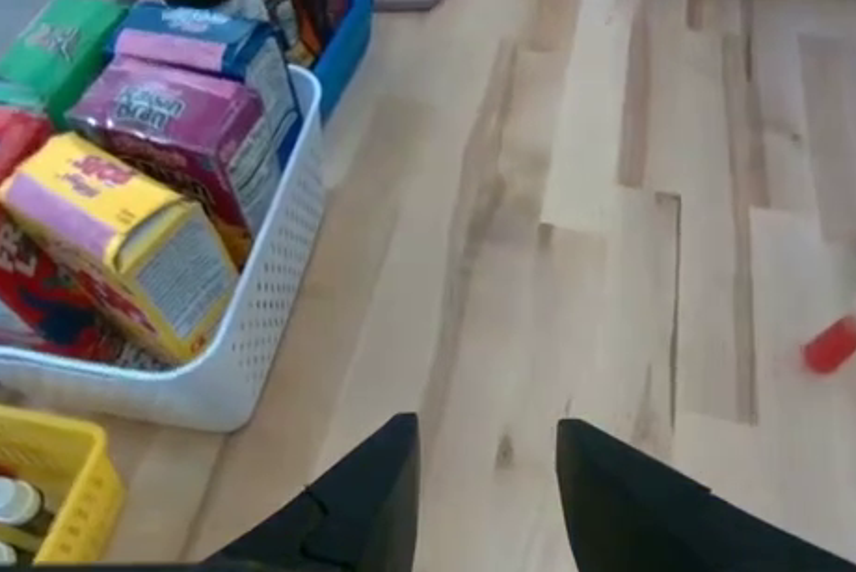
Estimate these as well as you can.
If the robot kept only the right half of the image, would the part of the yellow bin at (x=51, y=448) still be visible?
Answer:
no
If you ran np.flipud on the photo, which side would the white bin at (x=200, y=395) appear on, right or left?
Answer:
left
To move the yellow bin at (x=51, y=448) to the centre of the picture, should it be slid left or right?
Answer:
right
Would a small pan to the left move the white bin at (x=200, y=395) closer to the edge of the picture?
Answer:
no
